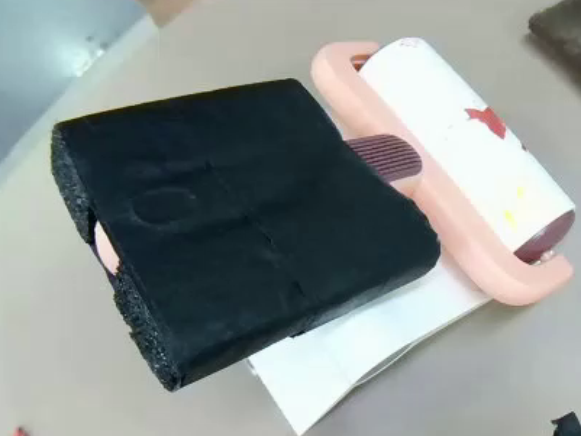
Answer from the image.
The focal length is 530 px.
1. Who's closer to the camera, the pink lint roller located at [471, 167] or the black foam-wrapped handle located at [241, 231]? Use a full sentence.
Between the pink lint roller located at [471, 167] and the black foam-wrapped handle located at [241, 231], the one that comes first in depth is the black foam-wrapped handle.
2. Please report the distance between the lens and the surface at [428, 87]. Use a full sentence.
Relative to the camera, the surface at [428, 87] sits at a depth of 8.0 in.
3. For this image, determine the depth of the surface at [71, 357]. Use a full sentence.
Measured from the camera, the surface at [71, 357] is 11.2 in away.
